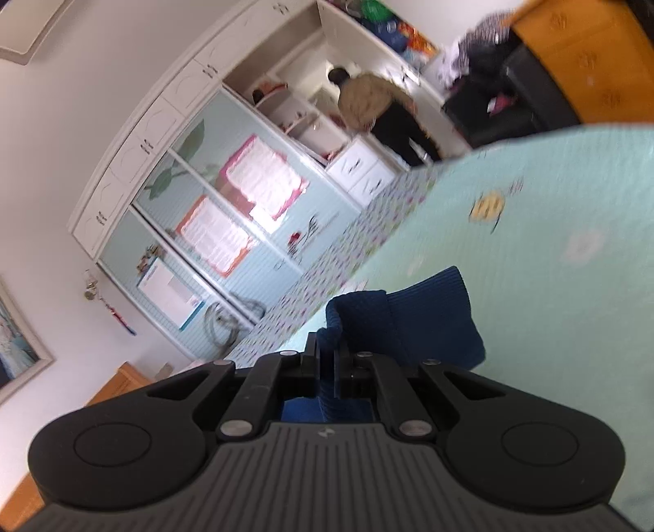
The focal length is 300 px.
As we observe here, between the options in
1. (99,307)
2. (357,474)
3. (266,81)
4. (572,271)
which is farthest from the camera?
(266,81)

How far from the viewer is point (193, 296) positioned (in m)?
2.52

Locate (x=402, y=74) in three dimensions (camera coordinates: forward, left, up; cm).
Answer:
(213.0, -63.0, 160.3)

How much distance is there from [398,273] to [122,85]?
2.74 meters

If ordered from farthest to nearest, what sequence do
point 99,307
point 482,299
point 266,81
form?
point 266,81
point 99,307
point 482,299

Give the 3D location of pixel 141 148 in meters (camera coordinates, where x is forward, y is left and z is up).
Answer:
(2.200, 1.653, 1.048)

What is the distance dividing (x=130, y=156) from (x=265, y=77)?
4.874 ft

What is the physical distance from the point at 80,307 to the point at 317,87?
3056mm

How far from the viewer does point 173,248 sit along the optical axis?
2424mm

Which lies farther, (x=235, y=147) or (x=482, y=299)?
(x=235, y=147)

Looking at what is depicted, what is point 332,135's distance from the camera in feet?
8.86

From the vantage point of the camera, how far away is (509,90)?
1066 mm

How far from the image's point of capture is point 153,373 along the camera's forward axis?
6.901 feet

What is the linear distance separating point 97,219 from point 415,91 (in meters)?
3.17

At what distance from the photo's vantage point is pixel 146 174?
225.5cm

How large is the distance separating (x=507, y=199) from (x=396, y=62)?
221.4 centimetres

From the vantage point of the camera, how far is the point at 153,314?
254.1 cm

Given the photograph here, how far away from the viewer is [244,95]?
2335mm

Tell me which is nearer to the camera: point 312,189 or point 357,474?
point 357,474

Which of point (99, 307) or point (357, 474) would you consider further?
point (99, 307)

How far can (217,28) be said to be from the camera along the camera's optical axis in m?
1.95

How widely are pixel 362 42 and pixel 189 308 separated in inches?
110.95

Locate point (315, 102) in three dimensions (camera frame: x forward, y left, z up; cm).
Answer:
(279.4, 12.3, 167.9)
